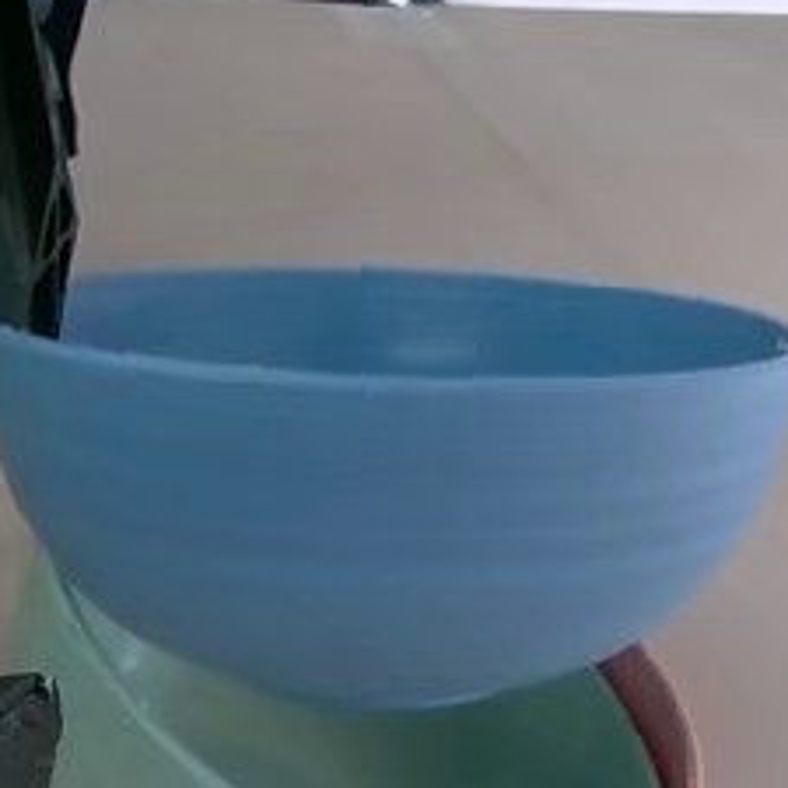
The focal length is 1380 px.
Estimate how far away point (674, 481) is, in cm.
18.6
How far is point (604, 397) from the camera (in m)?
0.173
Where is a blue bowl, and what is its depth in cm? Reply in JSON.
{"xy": [355, 488], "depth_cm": 17.4}
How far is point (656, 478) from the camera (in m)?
0.184
